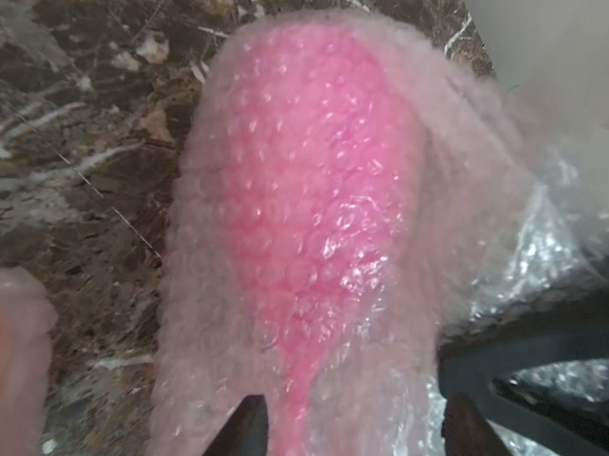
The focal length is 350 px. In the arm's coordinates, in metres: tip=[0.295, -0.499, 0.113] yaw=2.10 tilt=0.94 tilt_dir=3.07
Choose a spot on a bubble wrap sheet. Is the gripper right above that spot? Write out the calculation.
Bubble wrap sheet: at (329, 200)
Going straight down, the gripper lands at: (236, 373)
Error right in the picture ≈ -0.007 m (measured parallel to the ground, though from here the point appears right of the landing spot)
Error up in the picture ≈ 0.057 m
Picture right, in the arm's axes = (cos(yaw), sin(yaw)) = (cos(2.10), sin(2.10)) = (-0.505, 0.863)
Picture up, in the arm's axes = (-sin(yaw), cos(yaw)) = (-0.863, -0.505)
Move = error right * picture right + error up * picture up = -0.007 * (-0.505, 0.863) + 0.057 * (-0.863, -0.505) = (-0.046, -0.035) m
New position = tip + move = (0.295, -0.499) + (-0.046, -0.035) = (0.249, -0.534) m
Length of the move = sqrt((-0.046)^2 + (-0.035)^2) = 0.058 m
Lined up (within 0.02 m)? 0.058 >= 0.02, so no
